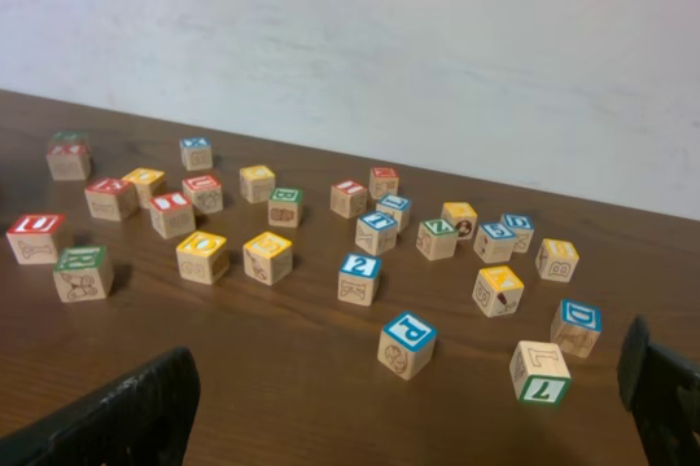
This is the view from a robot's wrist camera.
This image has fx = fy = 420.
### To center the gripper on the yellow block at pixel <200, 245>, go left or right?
left

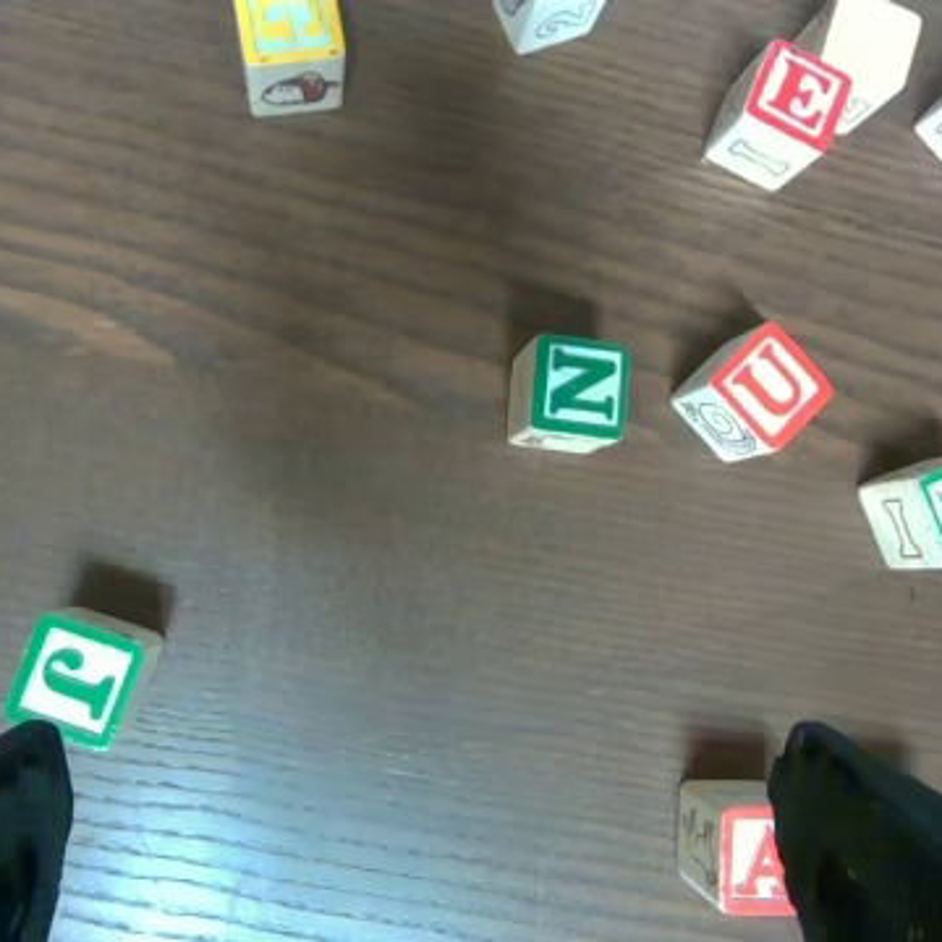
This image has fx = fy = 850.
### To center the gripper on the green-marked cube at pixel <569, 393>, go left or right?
right

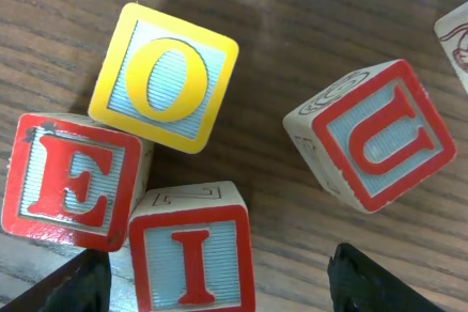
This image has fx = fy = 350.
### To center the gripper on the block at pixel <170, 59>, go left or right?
left

